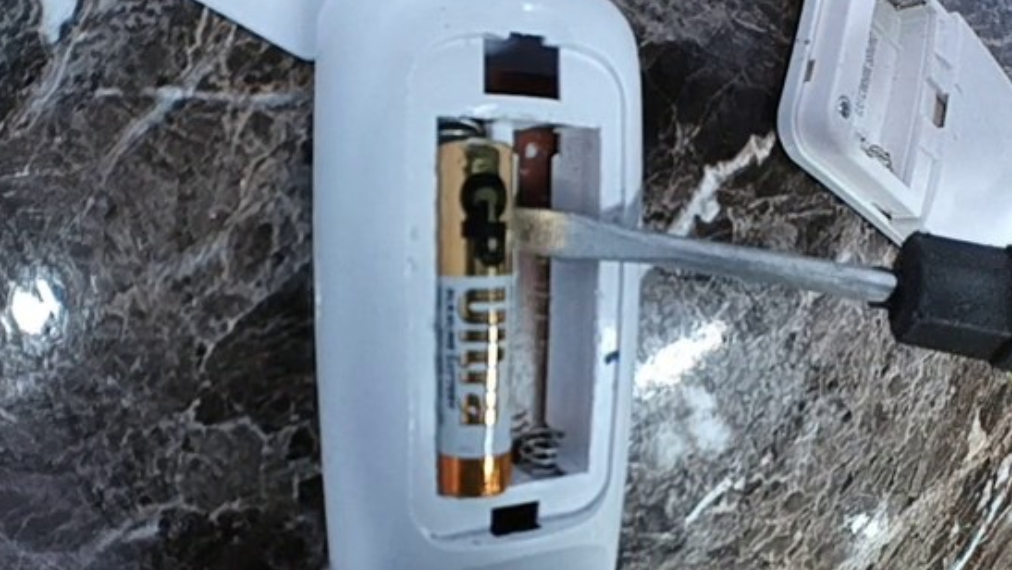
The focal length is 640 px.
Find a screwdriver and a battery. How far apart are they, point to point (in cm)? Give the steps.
Screwdriver: at (959, 297), depth ≈ 5.4 cm
Battery: at (478, 174), depth ≈ 7.0 cm
Offset in the image plane ≈ 5.4 cm
Depth offset = 7.0 - 5.4 = 1.6 cm
Total distance = √(offset in the image plane² + depth offset²) = √(5.4² + 1.6²) = 5.6 cm
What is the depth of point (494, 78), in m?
0.073
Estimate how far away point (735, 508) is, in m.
0.116
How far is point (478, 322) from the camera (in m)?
0.072
